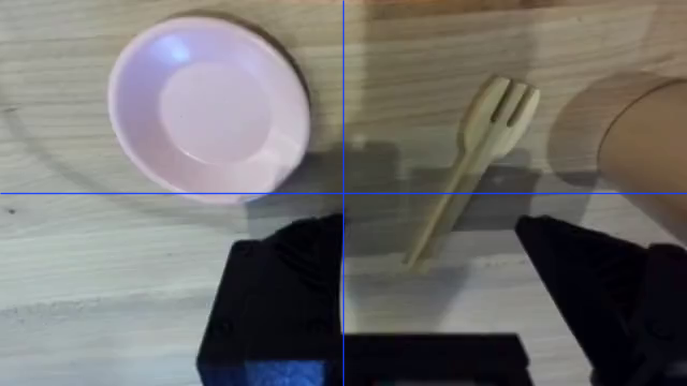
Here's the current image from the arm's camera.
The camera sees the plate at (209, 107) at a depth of 16 cm.
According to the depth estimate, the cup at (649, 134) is 17 cm from the camera.
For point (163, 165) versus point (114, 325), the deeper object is point (114, 325).
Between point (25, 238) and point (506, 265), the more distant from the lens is point (506, 265).
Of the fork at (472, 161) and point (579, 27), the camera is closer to point (579, 27).
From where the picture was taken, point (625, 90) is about 18 cm away.
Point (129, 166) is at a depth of 18 cm.
